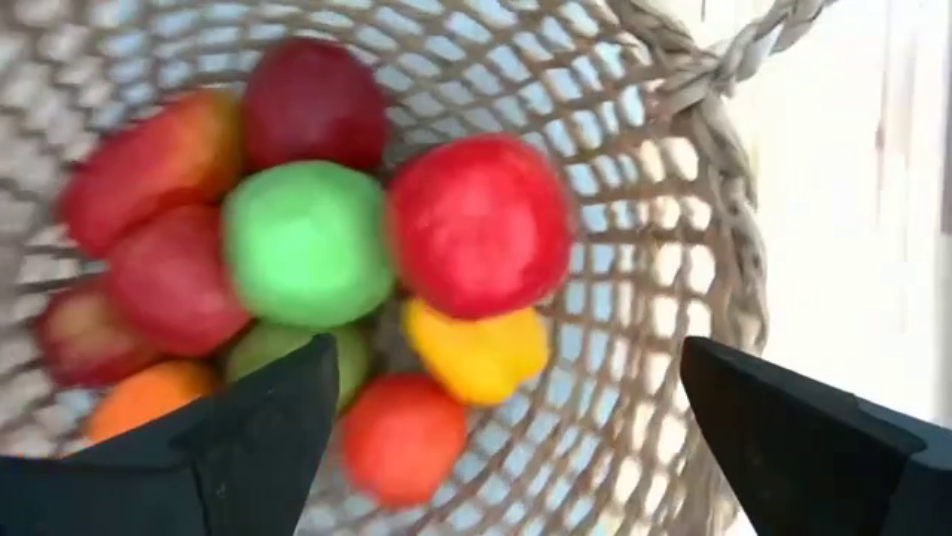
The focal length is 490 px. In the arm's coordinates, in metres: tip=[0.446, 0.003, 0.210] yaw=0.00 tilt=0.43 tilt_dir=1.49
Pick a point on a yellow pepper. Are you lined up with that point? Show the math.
Yellow pepper: at (476, 350)
Spot straight below the gripper: (483, 328)
Gap right in the image ≈ -0.004 m
Gap up in the image ≈ -0.011 m
Image right, in the arm's axes = (cos(yaw), sin(yaw)) = (cos(0.00), sin(0.00)) = (1.000, 0.000)
Image up, in the arm's axes = (-sin(yaw), cos(yaw)) = (0.000, 1.000)
Move = gap right * image right + gap up * image up = -0.004 * (1.000, 0.000) + (-0.011) * (0.000, 1.000) = (-0.004, -0.011) m
Goal = tip + move = (0.446, 0.003) + (-0.004, -0.011) = (0.442, -0.008) m
Distance to move = sqrt((-0.004)^2 + (-0.011)^2) = 0.012 m
Lined up (within 0.02 m)? 0.012 < 0.02, so yes
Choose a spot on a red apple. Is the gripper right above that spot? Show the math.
Red apple: at (479, 224)
Spot straight below the gripper: (483, 328)
Gap right in the image ≈ -0.005 m
Gap up in the image ≈ 0.042 m
Image right, in the arm's axes = (cos(yaw), sin(yaw)) = (cos(0.00), sin(0.00)) = (1.000, 0.000)
Image up, in the arm's axes = (-sin(yaw), cos(yaw)) = (0.000, 1.000)
Move = gap right * image right + gap up * image up = -0.005 * (1.000, 0.000) + 0.042 * (0.000, 1.000) = (-0.005, 0.042) m
Goal = tip + move = (0.446, 0.003) + (-0.005, 0.042) = (0.441, 0.045) m
Distance to move = sqrt((-0.005)^2 + 0.042^2) = 0.042 m
Lined up (within 0.02 m)? 0.042 >= 0.02, so no
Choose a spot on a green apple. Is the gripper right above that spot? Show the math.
Green apple: at (305, 244)
Spot straight below the gripper: (483, 328)
Gap right in the image ≈ -0.076 m
Gap up in the image ≈ 0.036 m
Image right, in the arm's axes = (cos(yaw), sin(yaw)) = (cos(0.00), sin(0.00)) = (1.000, 0.000)
Image up, in the arm's axes = (-sin(yaw), cos(yaw)) = (0.000, 1.000)
Move = gap right * image right + gap up * image up = -0.076 * (1.000, 0.000) + 0.036 * (0.000, 1.000) = (-0.076, 0.036) m
Goal = tip + move = (0.446, 0.003) + (-0.076, 0.036) = (0.370, 0.039) m
Distance to move = sqrt((-0.076)^2 + 0.036^2) = 0.084 m
Lined up (within 0.02 m)? 0.084 >= 0.02, so no
